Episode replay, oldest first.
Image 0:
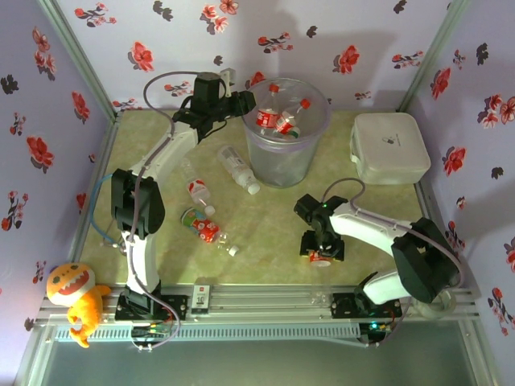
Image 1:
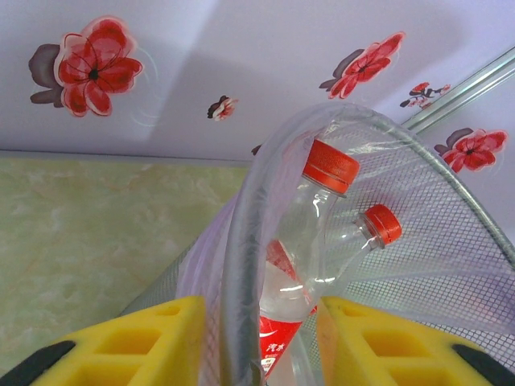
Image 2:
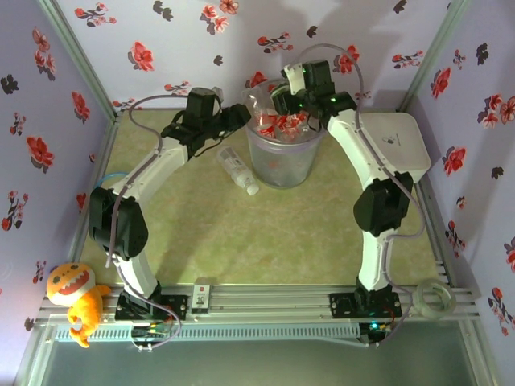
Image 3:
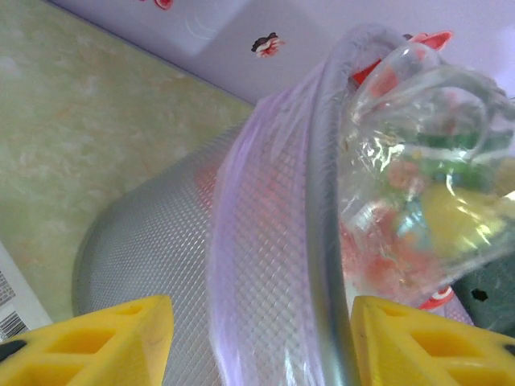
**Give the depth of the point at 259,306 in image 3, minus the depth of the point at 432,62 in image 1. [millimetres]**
-375

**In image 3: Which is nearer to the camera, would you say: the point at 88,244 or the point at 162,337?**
point at 162,337

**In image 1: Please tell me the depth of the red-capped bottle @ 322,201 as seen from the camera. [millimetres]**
156

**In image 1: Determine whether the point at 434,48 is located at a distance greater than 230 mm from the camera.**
Yes.

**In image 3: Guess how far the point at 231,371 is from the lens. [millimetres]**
112

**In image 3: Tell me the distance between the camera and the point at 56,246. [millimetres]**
278

